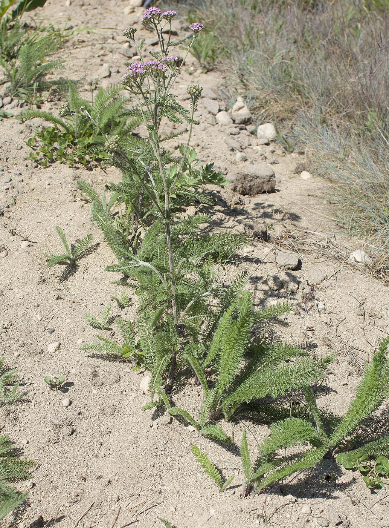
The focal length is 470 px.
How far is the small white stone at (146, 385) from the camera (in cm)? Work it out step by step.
Endpoints: (147, 374), (144, 394)
Real span ~ 10.6 cm
Span in pixels = sqrt((147 - 144)**2 + (394 - 374)**2) = 20 px
Distance from the camera = focal length * real span / span in pixels = 470 * 10.6 / 20 = 249.1 cm
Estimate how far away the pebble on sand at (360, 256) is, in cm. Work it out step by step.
Endpoints: (349, 254), (371, 263)
Real span ~ 16.7 cm
Span in pixels = sqrt((371 - 349)**2 + (263 - 254)**2) = 24 px
Distance from the camera = focal length * real span / span in pixels = 470 * 16.7 / 24 = 327.0 cm
